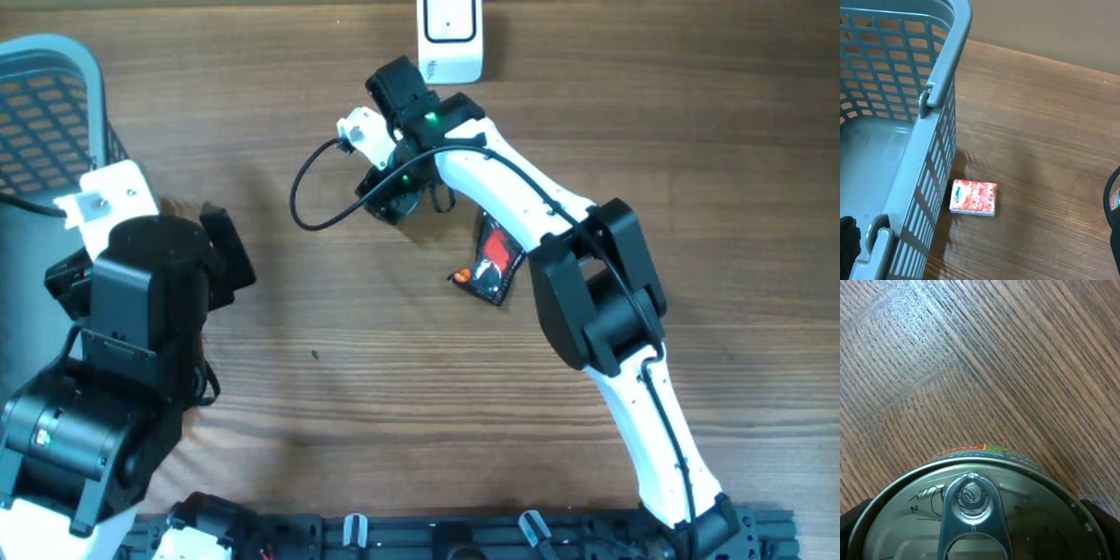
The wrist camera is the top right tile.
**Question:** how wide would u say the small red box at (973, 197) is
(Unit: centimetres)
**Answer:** 7.2 centimetres

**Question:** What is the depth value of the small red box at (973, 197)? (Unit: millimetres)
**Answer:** 408 millimetres

